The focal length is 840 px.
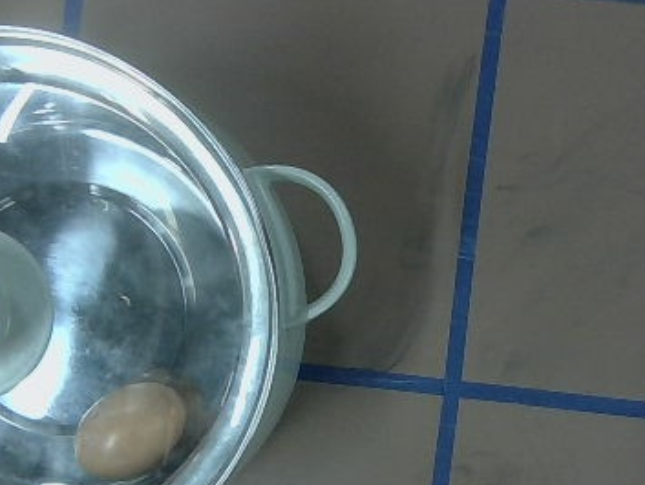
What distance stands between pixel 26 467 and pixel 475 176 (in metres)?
0.286

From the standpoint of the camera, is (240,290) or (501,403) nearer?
(240,290)

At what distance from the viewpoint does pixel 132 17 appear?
506 millimetres

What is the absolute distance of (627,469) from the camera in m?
0.479

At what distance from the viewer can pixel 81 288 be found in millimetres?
416

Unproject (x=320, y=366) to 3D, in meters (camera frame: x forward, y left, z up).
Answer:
(0.491, 0.001, -0.073)

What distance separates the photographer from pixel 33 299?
33.2cm

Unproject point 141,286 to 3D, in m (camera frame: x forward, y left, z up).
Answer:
(0.418, 0.088, -0.022)

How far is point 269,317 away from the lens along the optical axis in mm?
367

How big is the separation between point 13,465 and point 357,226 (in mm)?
223

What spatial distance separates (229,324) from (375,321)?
0.119m

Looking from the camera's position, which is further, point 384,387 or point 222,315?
point 384,387

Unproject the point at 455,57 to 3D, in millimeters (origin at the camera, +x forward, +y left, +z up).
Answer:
(497, -78, 107)

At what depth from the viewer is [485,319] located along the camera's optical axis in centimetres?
48.8

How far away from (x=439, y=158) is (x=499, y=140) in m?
0.037

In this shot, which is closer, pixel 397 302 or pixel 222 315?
pixel 222 315

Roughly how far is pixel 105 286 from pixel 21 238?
44 millimetres

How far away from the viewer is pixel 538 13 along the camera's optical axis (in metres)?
0.495

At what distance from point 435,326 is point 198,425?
0.156 meters

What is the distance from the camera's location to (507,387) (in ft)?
1.591

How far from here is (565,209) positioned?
48.9cm
